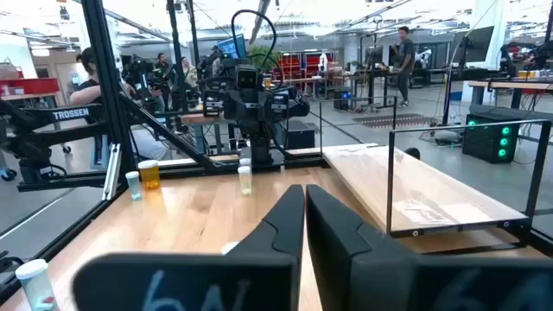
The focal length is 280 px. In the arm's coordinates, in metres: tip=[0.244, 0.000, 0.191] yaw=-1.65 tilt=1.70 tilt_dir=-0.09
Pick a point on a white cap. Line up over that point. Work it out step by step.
White cap: pixel (29, 270)
Spot straight below the gripper: below the image
Offset right in the image ~ -0.308 m
Offset up in the image ~ 0.175 m
Image right, in the arm's axes = (cos(yaw), sin(yaw)) = (cos(-1.65), sin(-1.65)) = (-0.079, -0.997)
Image up, in the arm's axes = (-sin(yaw), cos(yaw)) = (0.997, -0.079)
Move = offset right * image right + offset up * image up = -0.308 * (-0.079, -0.997) + 0.175 * (0.997, -0.079) = (0.199, 0.293) m
Goal = tip + move = (0.244, 0.000) + (0.199, 0.293) = (0.443, 0.293) m
Distance to move = sqrt(0.199**2 + 0.293**2) = 0.354 m
Lined up before moving (within 0.02 m)? 0.354 >= 0.02, so no
